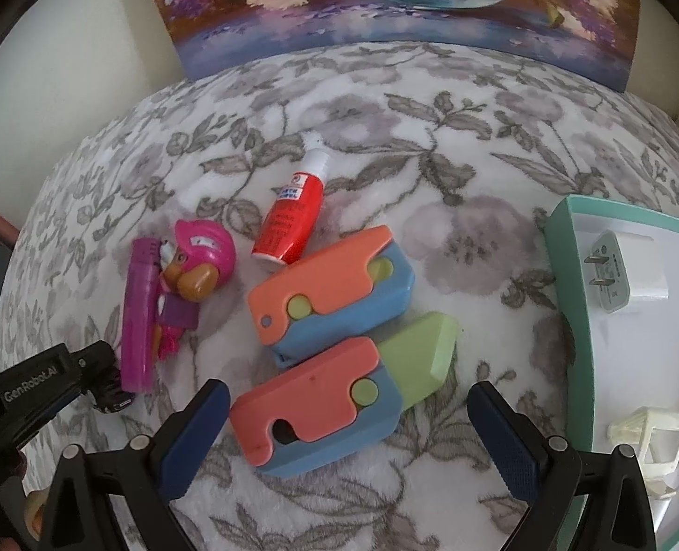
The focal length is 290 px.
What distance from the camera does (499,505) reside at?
0.274 feet

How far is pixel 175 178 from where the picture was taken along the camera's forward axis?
196 mm

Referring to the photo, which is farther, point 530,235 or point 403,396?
point 530,235

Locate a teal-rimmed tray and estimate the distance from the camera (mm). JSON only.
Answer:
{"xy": [569, 296], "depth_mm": 101}

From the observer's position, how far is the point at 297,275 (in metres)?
0.119

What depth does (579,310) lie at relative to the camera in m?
0.090

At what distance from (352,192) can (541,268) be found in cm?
11.1

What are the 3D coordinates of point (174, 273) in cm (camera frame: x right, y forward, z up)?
(-8.1, 12.5, 0.2)

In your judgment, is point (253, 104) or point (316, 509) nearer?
point (316, 509)

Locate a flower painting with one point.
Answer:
[388,11]

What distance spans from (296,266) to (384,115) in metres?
0.134

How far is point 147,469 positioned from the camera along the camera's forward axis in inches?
1.97

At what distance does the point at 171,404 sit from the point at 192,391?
19 millimetres

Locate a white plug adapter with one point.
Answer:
(625, 272)

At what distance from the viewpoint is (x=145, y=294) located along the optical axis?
0.120m

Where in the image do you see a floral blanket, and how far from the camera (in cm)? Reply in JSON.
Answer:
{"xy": [435, 165], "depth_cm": 15.5}

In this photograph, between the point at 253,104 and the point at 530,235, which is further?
the point at 253,104

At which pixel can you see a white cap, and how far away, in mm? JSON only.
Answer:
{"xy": [315, 164], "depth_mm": 151}

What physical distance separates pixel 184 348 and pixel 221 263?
55mm

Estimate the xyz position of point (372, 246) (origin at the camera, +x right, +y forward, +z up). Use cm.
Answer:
(1.4, 11.7, 1.2)

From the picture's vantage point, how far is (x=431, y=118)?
0.172 meters

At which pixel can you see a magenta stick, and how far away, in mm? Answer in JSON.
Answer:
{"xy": [137, 315], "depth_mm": 117}

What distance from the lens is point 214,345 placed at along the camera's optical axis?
0.137 meters
